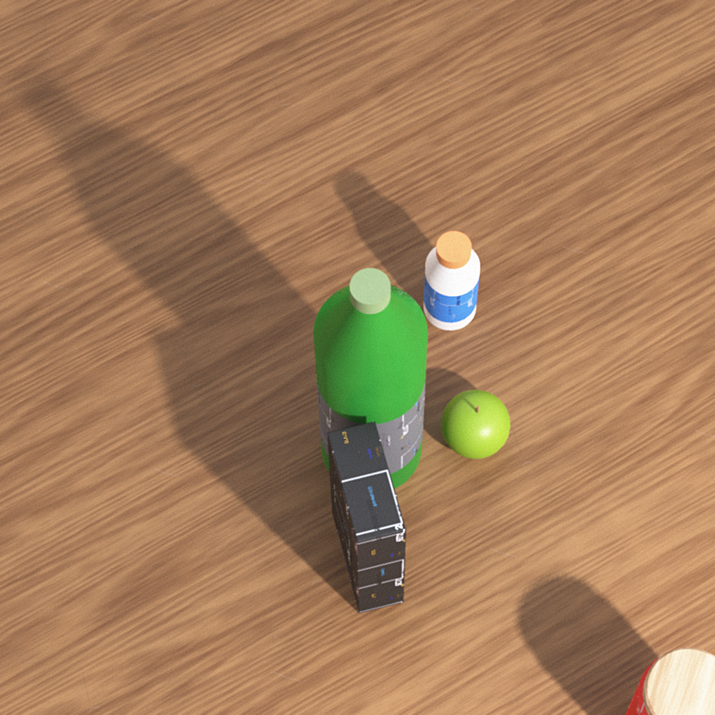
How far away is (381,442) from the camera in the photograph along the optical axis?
1.621 m

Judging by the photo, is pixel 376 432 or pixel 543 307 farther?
pixel 543 307

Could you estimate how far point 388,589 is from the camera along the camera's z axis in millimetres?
1643

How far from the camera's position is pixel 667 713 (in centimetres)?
150.9

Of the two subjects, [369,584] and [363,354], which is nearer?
[363,354]

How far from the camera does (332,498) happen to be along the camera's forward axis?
1.669 m

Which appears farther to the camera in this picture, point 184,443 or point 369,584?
point 184,443

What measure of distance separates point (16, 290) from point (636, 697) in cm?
67.3

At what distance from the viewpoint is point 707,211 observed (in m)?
1.840

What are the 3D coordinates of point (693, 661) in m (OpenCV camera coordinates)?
(0.257, 0.232, 1.526)

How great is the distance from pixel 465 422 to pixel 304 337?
0.182 m

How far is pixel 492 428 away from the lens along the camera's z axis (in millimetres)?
1697

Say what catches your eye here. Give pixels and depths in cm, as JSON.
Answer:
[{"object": "box", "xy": [367, 516], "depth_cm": 152.7}]

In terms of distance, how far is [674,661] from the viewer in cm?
152.6

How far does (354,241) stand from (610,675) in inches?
18.14

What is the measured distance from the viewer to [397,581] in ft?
5.348

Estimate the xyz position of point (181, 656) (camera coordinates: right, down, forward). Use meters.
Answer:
(-0.147, 0.250, 1.668)

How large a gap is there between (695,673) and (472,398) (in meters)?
0.319
